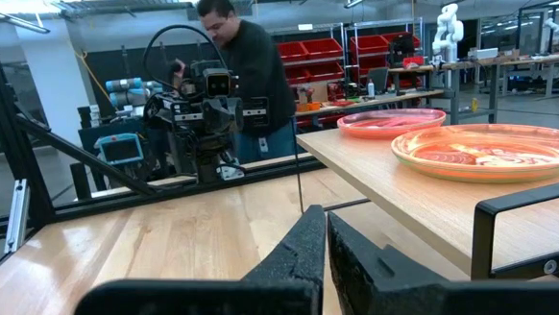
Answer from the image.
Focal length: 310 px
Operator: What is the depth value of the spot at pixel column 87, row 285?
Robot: Roughly 16.8in.
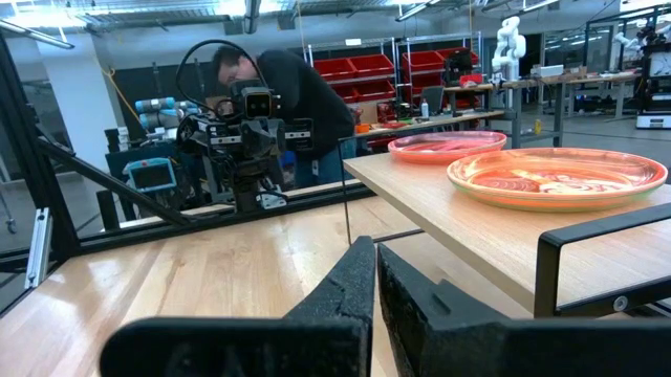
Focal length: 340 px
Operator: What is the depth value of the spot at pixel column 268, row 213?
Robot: Roughly 29.3in.
